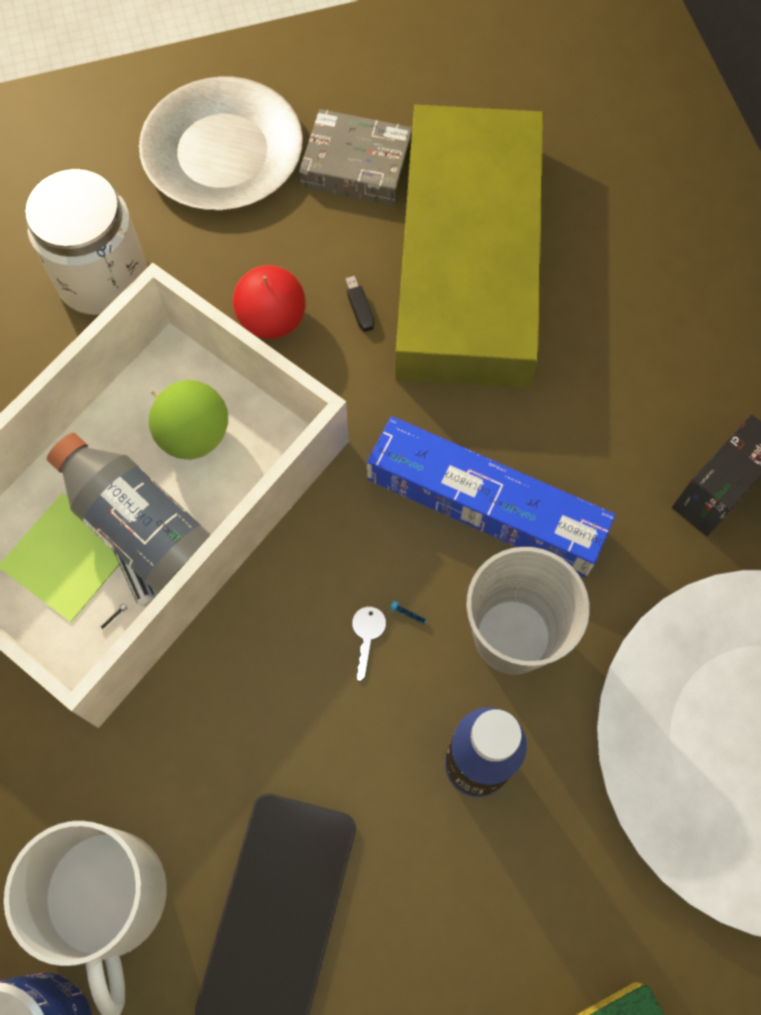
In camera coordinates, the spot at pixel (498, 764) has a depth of 67.4 cm.
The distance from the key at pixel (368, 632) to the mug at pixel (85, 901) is 27.9 cm.
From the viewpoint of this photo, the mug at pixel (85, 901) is 75.6 cm away.
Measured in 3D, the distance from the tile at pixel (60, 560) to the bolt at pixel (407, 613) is 27.7 cm.
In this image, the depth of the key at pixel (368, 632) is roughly 82.5 cm.
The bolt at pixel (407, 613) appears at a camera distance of 82.8 cm.
